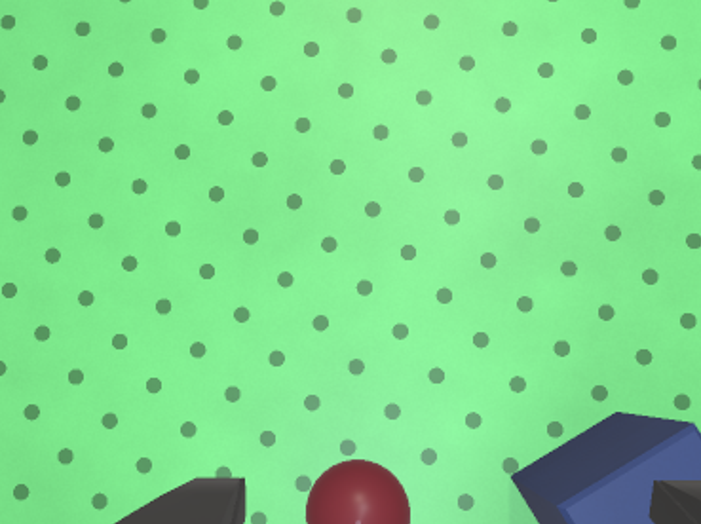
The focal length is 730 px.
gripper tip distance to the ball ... 0.068 m.
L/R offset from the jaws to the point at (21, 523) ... 0.107 m to the left.
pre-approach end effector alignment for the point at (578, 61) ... 0.056 m to the right and 0.075 m up.
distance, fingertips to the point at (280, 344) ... 0.103 m.
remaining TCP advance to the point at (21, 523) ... 0.084 m.
